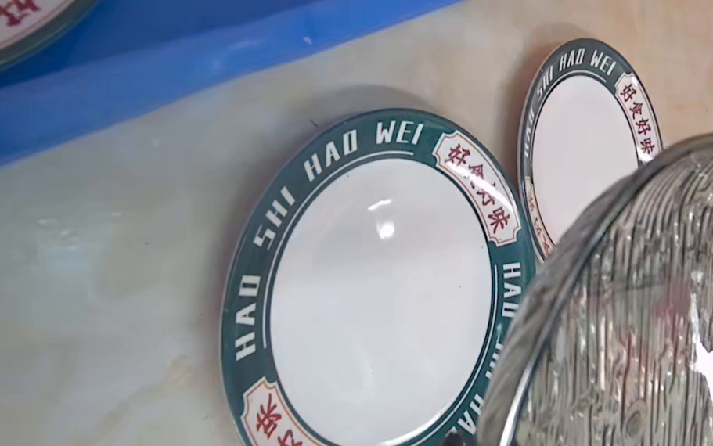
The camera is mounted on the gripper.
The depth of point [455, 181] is 289 millimeters.
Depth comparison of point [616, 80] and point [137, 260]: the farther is point [616, 80].
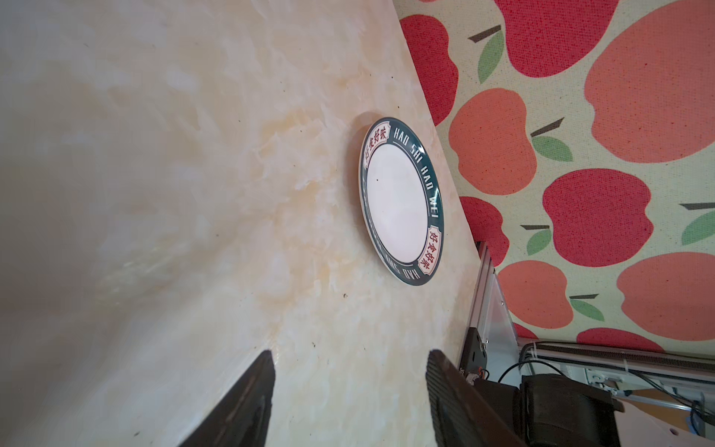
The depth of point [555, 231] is 478 millimeters.
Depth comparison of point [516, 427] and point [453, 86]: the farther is point [453, 86].
